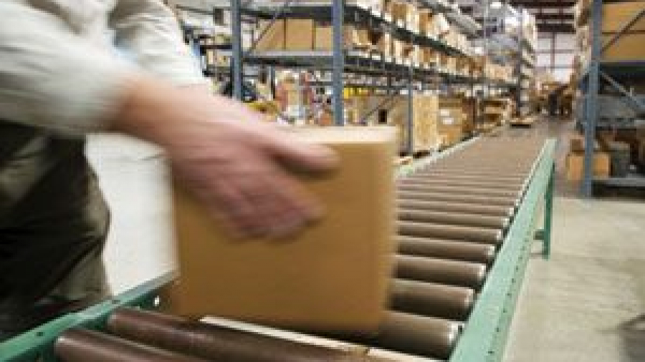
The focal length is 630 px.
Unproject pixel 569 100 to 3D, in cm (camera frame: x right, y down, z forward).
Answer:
(974, -318, 2470)

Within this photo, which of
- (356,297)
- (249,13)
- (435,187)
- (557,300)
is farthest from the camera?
(249,13)

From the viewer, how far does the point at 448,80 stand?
12.5m

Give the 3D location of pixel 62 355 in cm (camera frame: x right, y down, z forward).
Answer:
(-46, 31, 112)

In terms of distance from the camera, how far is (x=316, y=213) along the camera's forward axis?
65 centimetres

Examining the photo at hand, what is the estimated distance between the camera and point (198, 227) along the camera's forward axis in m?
1.03

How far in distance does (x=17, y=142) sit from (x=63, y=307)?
0.52 meters

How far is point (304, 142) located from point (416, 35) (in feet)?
26.4

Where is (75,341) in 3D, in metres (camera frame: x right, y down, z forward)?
(-0.44, 0.28, 1.11)

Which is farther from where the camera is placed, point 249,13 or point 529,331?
point 249,13

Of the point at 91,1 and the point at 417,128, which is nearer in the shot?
the point at 91,1

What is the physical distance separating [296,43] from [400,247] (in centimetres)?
439

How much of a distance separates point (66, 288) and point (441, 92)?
36.5 ft

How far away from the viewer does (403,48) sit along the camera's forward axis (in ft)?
25.5

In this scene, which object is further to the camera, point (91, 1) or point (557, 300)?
point (557, 300)

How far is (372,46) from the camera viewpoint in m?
6.50

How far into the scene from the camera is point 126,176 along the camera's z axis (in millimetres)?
4434

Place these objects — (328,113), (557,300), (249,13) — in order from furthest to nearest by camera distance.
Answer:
(328,113) > (249,13) > (557,300)

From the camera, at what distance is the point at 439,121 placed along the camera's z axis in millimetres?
9828

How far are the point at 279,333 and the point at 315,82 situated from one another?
32.0 feet

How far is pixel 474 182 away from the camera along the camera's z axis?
2.84 m

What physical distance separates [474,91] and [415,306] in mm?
15125

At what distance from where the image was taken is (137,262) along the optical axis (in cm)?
333
